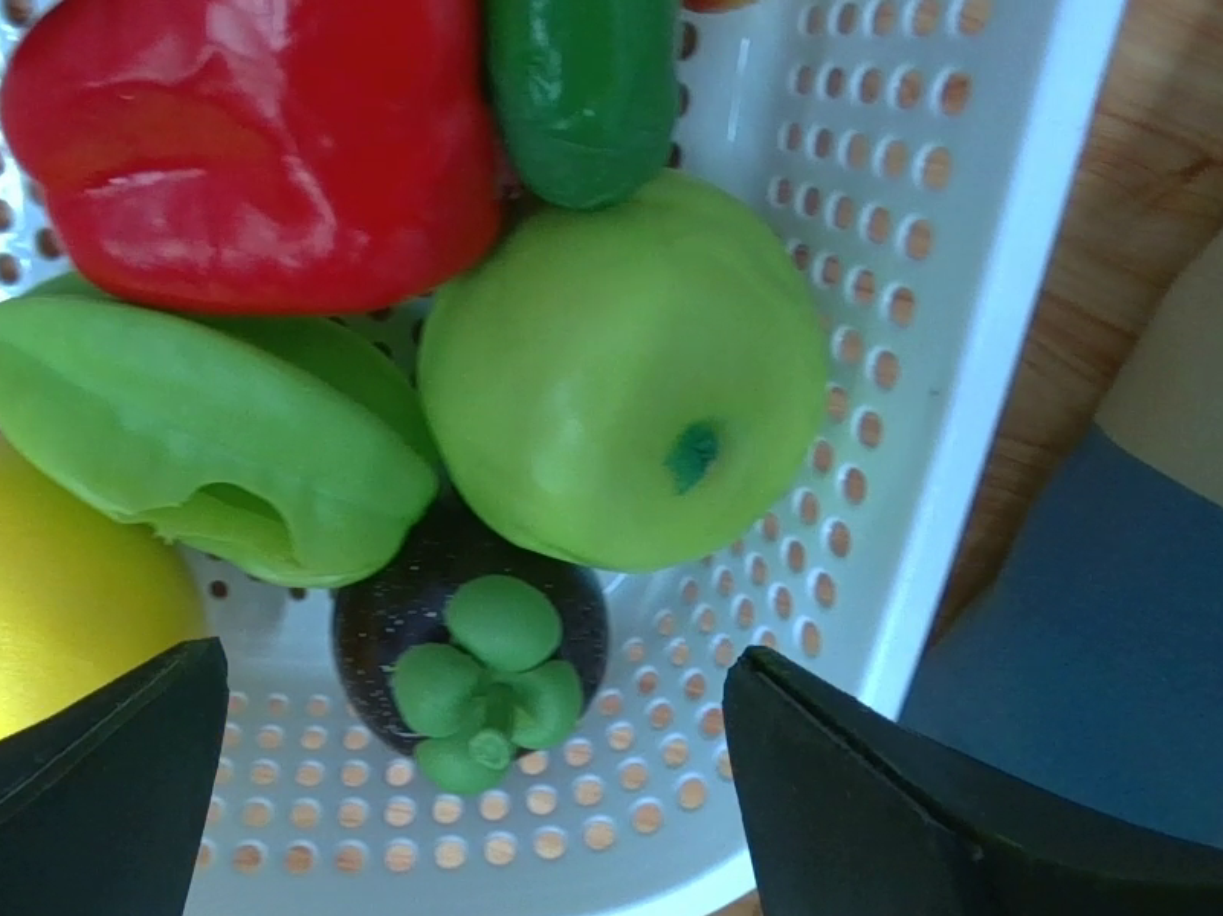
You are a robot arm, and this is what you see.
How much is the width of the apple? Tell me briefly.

Somewhere near 7.4cm.

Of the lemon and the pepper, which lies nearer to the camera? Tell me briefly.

the pepper

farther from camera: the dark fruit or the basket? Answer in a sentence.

It's the dark fruit.

